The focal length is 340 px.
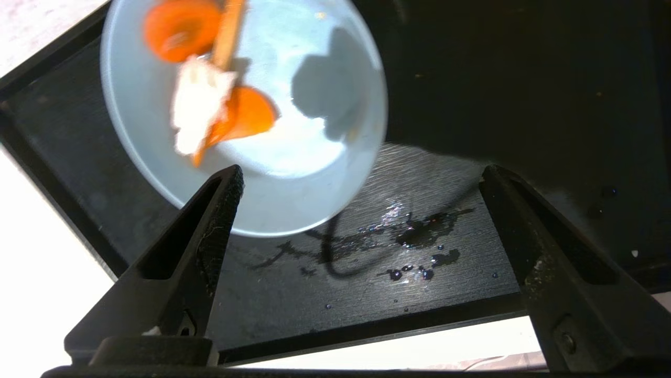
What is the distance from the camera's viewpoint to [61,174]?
0.232 metres

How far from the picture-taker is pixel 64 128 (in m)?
0.217

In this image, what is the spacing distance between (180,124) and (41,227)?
0.186 metres

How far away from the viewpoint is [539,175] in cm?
18.0

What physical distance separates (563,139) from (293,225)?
0.144 meters

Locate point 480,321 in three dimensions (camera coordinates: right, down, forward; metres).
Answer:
(0.094, 0.086, 0.220)

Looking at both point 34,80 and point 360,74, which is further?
point 34,80

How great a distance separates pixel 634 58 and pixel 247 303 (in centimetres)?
27.1

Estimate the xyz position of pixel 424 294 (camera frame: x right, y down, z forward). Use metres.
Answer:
(0.059, 0.070, 0.226)

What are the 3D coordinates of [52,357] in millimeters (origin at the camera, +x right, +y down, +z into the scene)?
(-280, 166, 331)

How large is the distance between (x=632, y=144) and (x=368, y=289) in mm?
168

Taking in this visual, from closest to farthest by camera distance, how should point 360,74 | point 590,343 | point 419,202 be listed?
point 590,343
point 360,74
point 419,202

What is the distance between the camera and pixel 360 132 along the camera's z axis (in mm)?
174

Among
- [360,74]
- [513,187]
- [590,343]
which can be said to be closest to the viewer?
[590,343]

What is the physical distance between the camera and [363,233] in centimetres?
21.5

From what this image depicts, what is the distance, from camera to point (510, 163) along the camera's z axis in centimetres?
18.0

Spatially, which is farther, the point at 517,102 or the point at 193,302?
the point at 517,102

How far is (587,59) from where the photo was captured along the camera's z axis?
155 mm

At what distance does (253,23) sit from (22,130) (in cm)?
18.0

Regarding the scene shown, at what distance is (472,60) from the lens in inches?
6.42

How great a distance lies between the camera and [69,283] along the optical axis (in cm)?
28.3

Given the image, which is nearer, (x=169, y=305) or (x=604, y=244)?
(x=169, y=305)

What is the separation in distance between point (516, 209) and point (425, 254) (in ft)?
0.392
